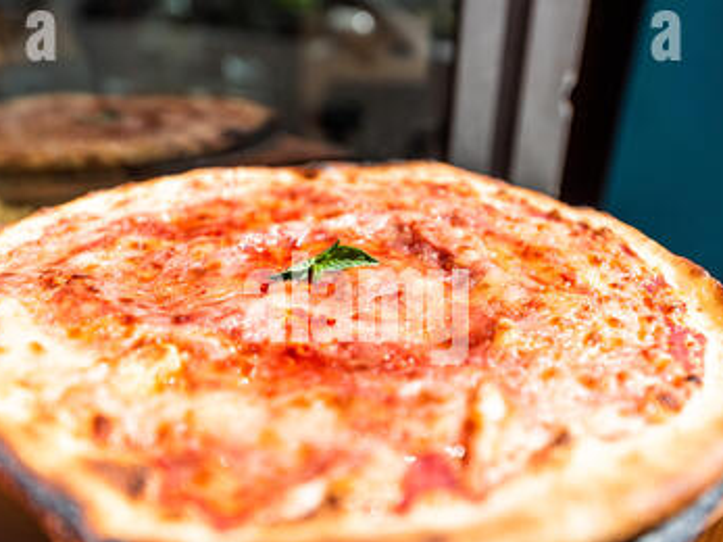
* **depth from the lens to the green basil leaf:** 34.2 centimeters
